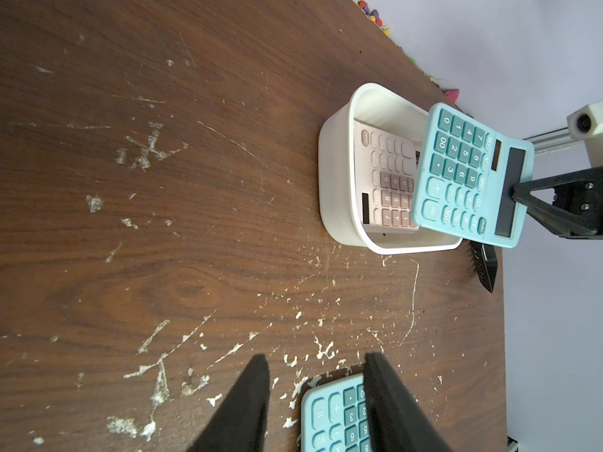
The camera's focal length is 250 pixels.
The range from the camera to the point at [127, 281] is 18.3 centimetres.
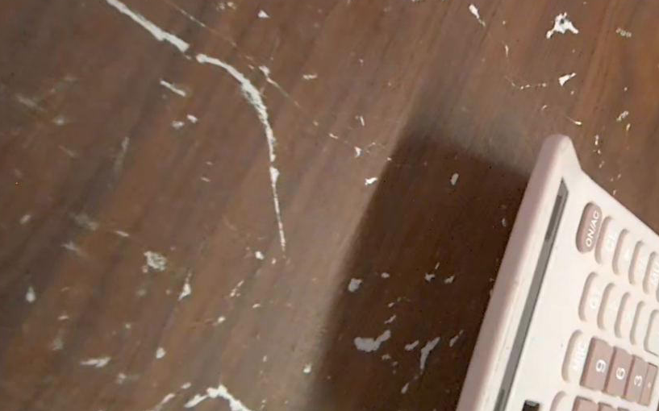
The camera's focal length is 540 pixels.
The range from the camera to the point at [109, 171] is 15.0 centimetres.
